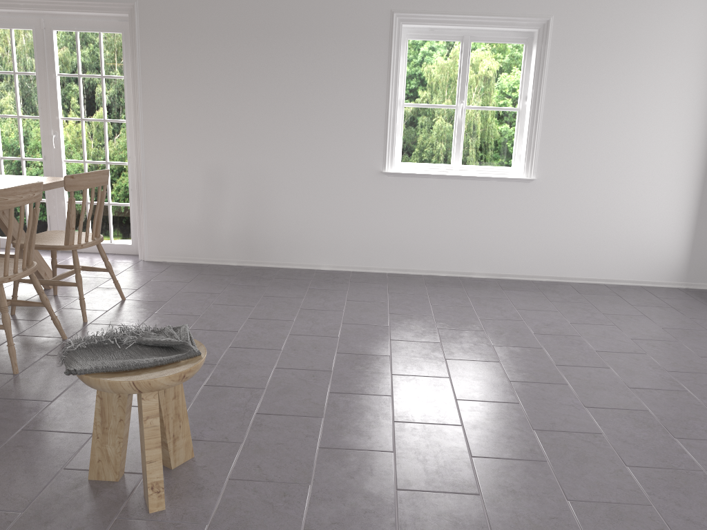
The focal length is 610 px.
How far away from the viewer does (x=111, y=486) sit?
214 centimetres

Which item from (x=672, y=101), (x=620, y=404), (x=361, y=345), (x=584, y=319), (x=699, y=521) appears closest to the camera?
(x=699, y=521)

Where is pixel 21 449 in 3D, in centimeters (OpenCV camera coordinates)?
(-127, 71, 235)

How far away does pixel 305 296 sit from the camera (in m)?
4.46

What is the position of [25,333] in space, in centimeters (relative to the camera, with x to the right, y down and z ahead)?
(-188, 39, 352)

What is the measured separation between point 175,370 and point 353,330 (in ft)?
6.29

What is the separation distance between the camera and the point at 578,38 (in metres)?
4.73

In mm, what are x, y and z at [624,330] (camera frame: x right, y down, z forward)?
(1771, 431, 4002)

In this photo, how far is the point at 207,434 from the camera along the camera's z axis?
2513 mm

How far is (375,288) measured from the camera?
15.5ft

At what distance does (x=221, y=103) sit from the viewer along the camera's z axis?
16.3 feet

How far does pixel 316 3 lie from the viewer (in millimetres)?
4748

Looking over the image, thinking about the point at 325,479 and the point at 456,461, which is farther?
the point at 456,461

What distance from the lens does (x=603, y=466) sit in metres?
2.40

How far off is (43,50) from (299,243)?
2674 mm

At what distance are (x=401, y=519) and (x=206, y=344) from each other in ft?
5.90

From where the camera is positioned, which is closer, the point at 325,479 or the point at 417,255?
the point at 325,479

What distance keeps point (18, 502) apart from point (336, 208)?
11.4ft

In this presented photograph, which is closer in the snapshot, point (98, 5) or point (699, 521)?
point (699, 521)

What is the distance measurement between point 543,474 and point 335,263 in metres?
3.14

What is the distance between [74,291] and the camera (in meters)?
4.34

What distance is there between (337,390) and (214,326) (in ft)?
3.74

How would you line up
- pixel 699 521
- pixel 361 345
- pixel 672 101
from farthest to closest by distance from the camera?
pixel 672 101 → pixel 361 345 → pixel 699 521
